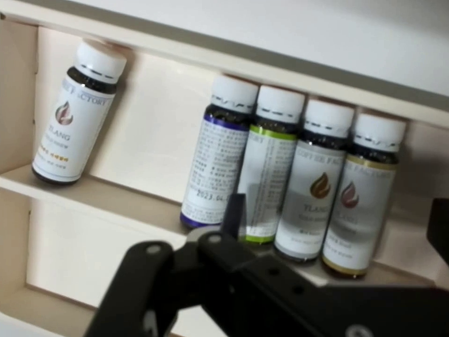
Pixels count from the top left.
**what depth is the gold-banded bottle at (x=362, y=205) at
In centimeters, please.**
16.6 cm.

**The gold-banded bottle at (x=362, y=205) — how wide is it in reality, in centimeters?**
2.5 cm.

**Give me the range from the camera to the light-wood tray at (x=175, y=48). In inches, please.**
6.5 in.

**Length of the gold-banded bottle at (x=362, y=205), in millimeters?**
80 mm.

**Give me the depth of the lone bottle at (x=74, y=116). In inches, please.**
7.1 in.

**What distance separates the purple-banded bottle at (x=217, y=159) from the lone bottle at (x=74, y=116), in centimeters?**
8.0 cm.

